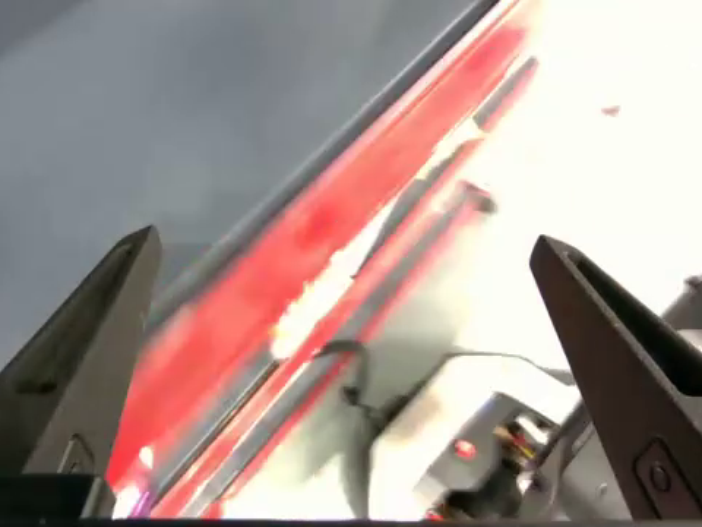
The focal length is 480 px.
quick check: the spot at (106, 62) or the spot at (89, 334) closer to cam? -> Of the two, the spot at (106, 62) and the spot at (89, 334), the one nearest the camera is the spot at (89, 334).
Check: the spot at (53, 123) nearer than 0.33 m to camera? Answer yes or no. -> yes
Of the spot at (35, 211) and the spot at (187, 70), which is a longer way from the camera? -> Of the pair the spot at (35, 211) and the spot at (187, 70), the one farther out is the spot at (187, 70).
